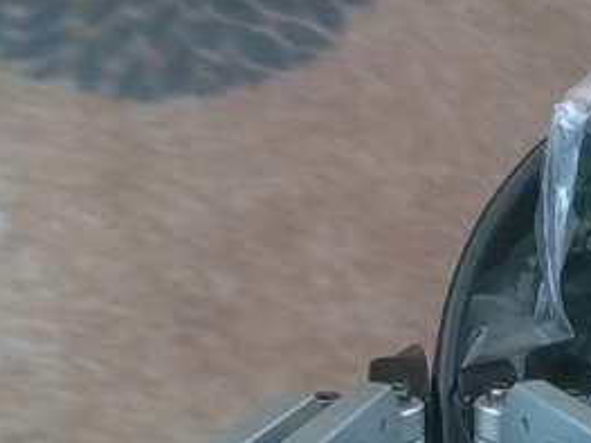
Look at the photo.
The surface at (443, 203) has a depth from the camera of 61.2 centimeters.
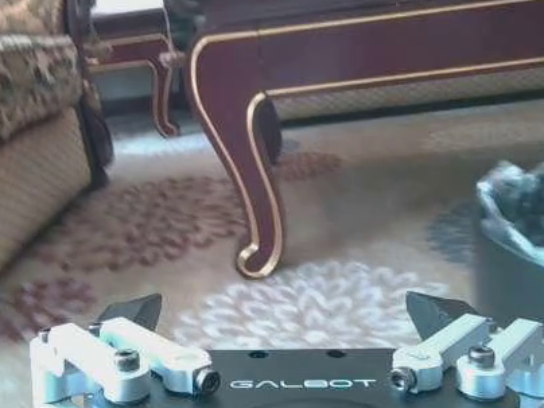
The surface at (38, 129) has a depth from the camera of 116.0 centimeters.
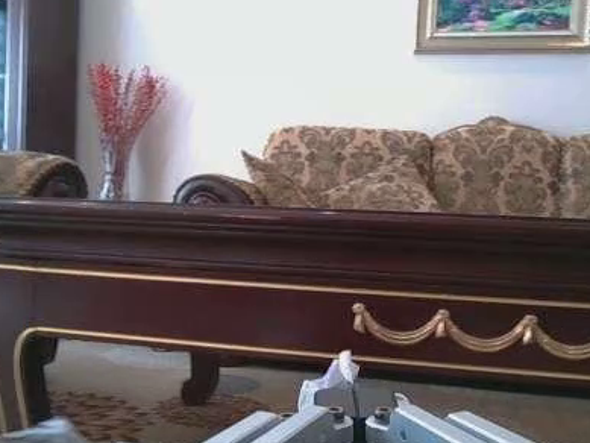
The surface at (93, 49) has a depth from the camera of 328.4 centimeters.
